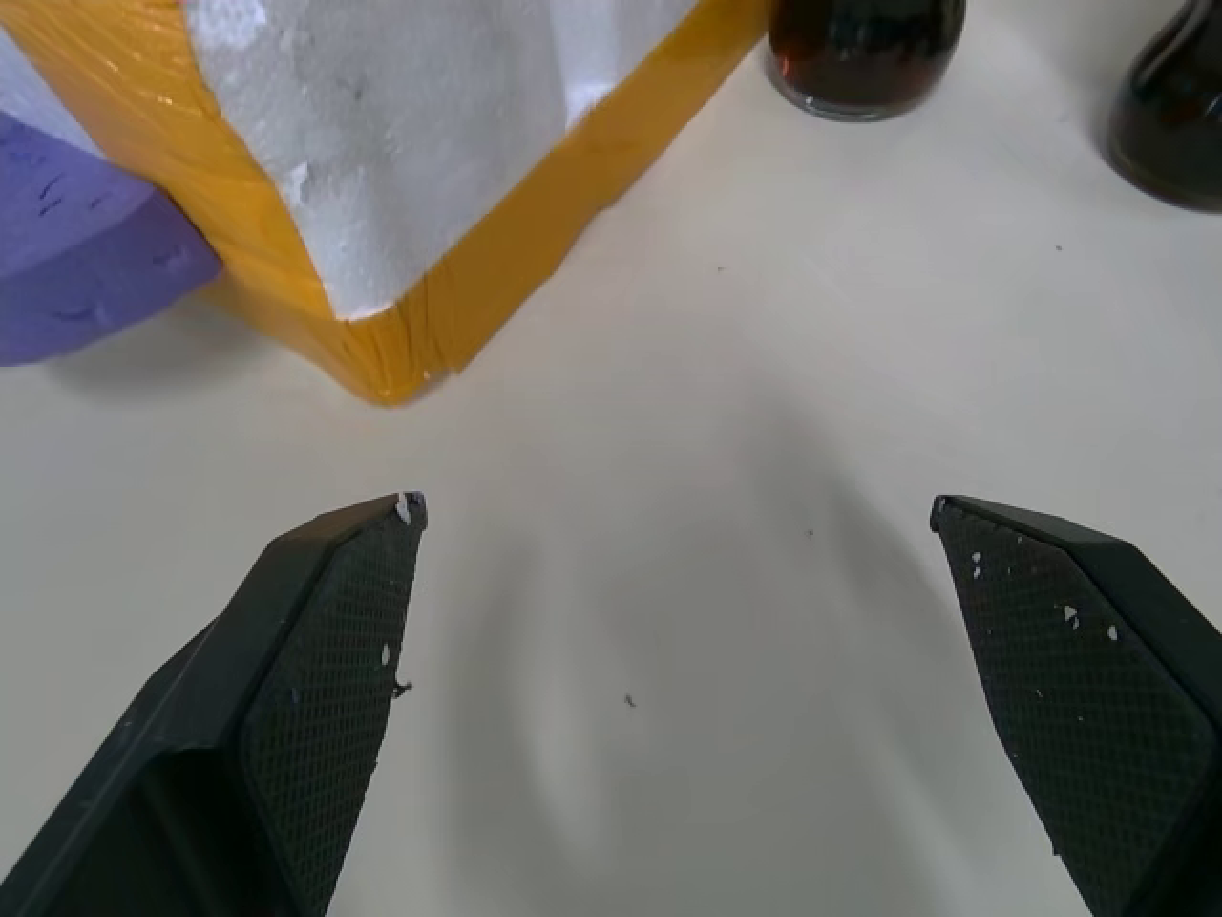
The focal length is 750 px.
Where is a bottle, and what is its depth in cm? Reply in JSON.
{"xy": [850, 58], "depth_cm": 20.5}
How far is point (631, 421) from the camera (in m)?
0.17
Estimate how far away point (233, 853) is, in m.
0.06
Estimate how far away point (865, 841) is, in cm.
12.8
